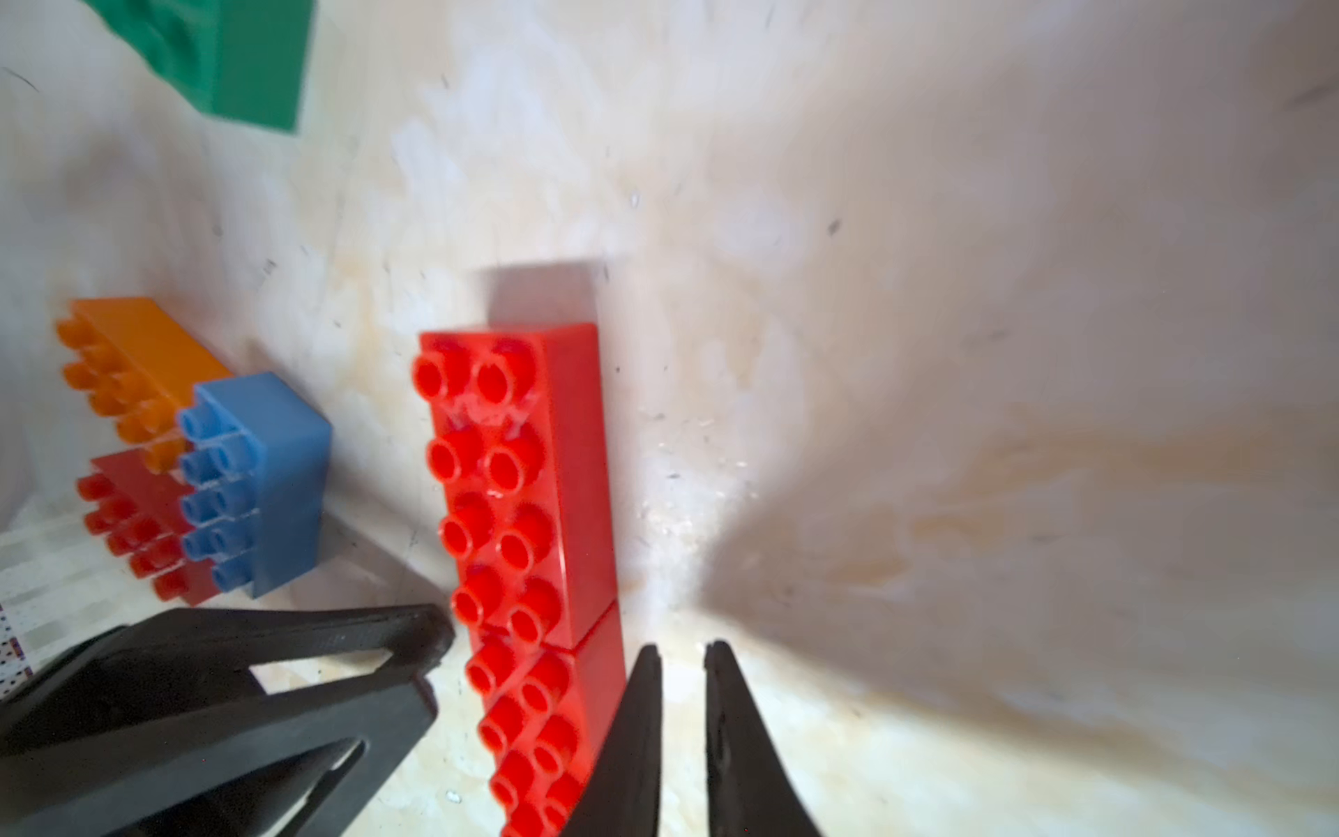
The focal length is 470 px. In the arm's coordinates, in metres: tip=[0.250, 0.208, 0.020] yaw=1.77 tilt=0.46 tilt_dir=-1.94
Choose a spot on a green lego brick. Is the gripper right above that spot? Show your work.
Green lego brick: pixel (225, 50)
Where the gripper would land: (704, 626)
Error right in the picture: about -0.107 m
Error up in the picture: about 0.121 m
Picture right, in the arm's axes = (cos(yaw), sin(yaw)) = (cos(1.77), sin(1.77)) = (-0.198, 0.980)
Picture up, in the arm's axes = (-sin(yaw), cos(yaw)) = (-0.980, -0.198)
Move = error right * picture right + error up * picture up = -0.107 * (-0.198, 0.980) + 0.121 * (-0.980, -0.198) = (-0.097, -0.129) m
Target = tip + move = (0.250, 0.208) + (-0.097, -0.129) = (0.153, 0.079) m
Distance to move = sqrt((-0.097)^2 + (-0.129)^2) = 0.161 m
Lined up (within 0.02 m)? 0.161 >= 0.02, so no
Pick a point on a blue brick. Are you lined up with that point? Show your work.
Blue brick: pixel (258, 463)
Where the gripper would land: (704, 626)
Error right in the picture: about -0.131 m
Error up in the picture: about 0.027 m
Picture right, in the arm's axes = (cos(yaw), sin(yaw)) = (cos(1.77), sin(1.77)) = (-0.198, 0.980)
Picture up, in the arm's axes = (-sin(yaw), cos(yaw)) = (-0.980, -0.198)
Move = error right * picture right + error up * picture up = -0.131 * (-0.198, 0.980) + 0.027 * (-0.980, -0.198) = (-0.001, -0.134) m
Target = tip + move = (0.250, 0.208) + (-0.001, -0.134) = (0.249, 0.074) m
Distance to move = sqrt((-0.001)^2 + (-0.134)^2) = 0.134 m
Lined up (within 0.02 m)? 0.134 >= 0.02, so no
